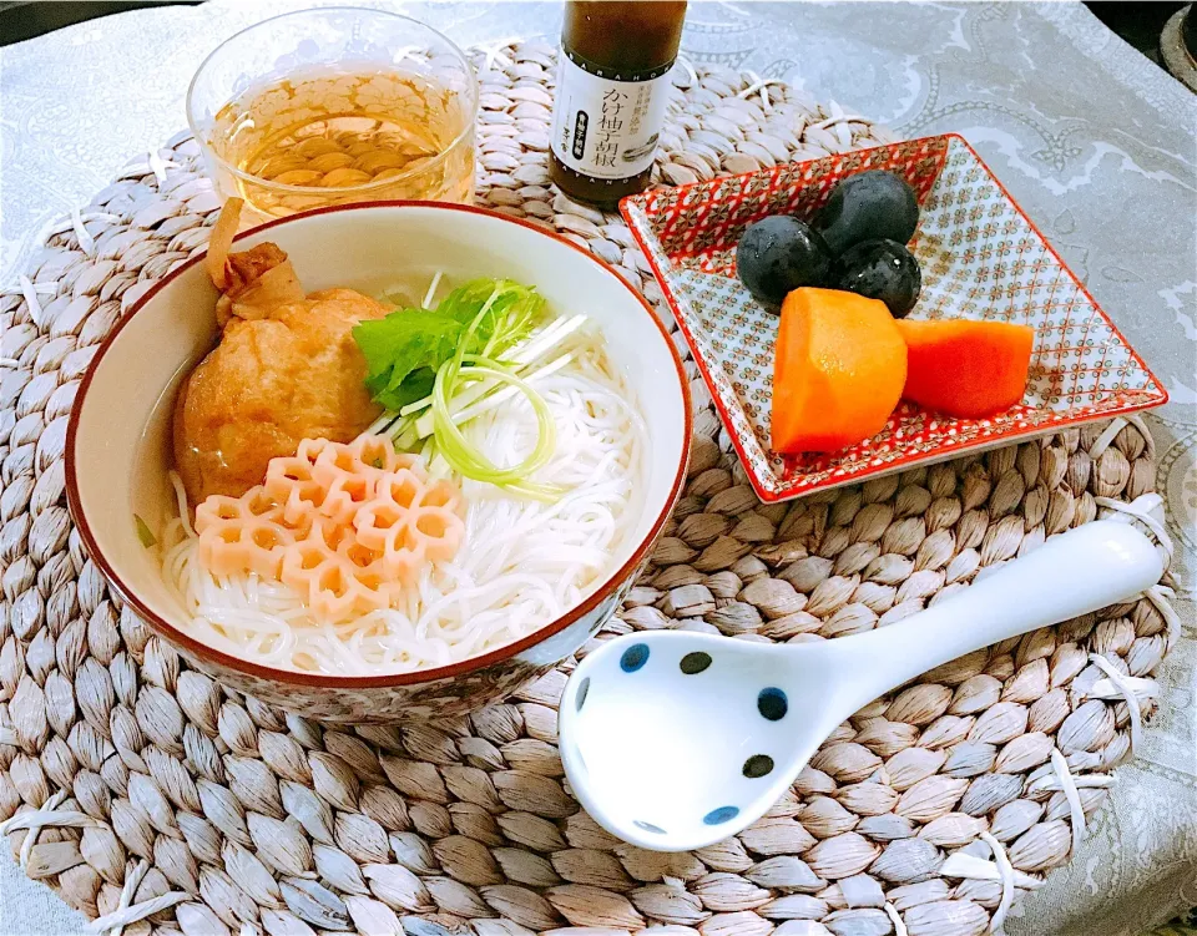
i need the depth for the bowl of noodle soup seen at (385, 471)
1. 18 cm
2. 34 cm

2

I'm trying to tell which is farther from the camera, the spot at (745, 608) or the square ceramic plate seen at (954, 284).
1. the spot at (745, 608)
2. the square ceramic plate seen at (954, 284)

2

Which has the larger depth value, the spot at (1130, 297) or the fried tofu pouch seen at (271, 374)?
1. the fried tofu pouch seen at (271, 374)
2. the spot at (1130, 297)

2

More than 80 cm between the camera and the white ceramic spoon seen at (783, 699)?
1. No
2. Yes

1

depth from camera for the spot at (157, 460)
1. 25 cm
2. 34 cm
3. 48 cm
4. 17 cm

2

